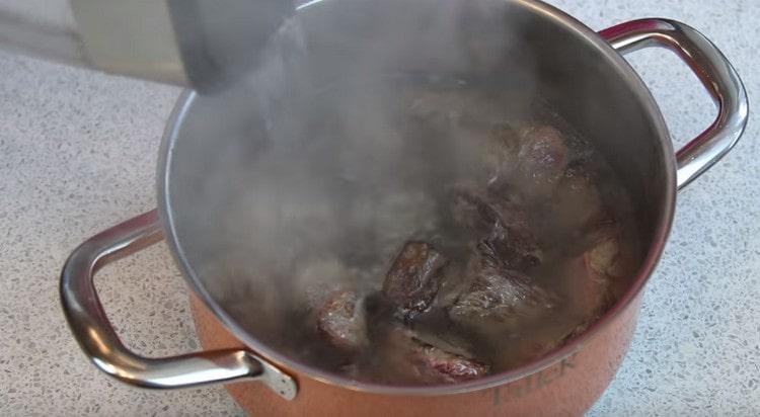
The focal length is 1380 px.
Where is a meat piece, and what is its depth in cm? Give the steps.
Location: (429, 360)
Opposite edges: (385, 346), (485, 374)
Size in pixels = sqrt((485 - 385)^2 + (374 - 346)^2) = 104 px
Physical size ≈ 4.9 cm
Depth = focal length * physical size / size in pixels = 1380 * 4.9 / 104 = 65.0 cm
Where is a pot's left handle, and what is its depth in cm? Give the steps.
Location: (114, 347)
Opposite edges: (67, 262), (292, 398)
Size in pixels = sqrt((292 - 67)^2 + (398 - 262)^2) = 263 px
Physical size ≈ 11.4 cm
Depth = focal length * physical size / size in pixels = 1380 * 11.4 / 263 = 59.8 cm
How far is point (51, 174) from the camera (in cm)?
81.6
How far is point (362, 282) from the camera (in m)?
0.717
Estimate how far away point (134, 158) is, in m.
0.824
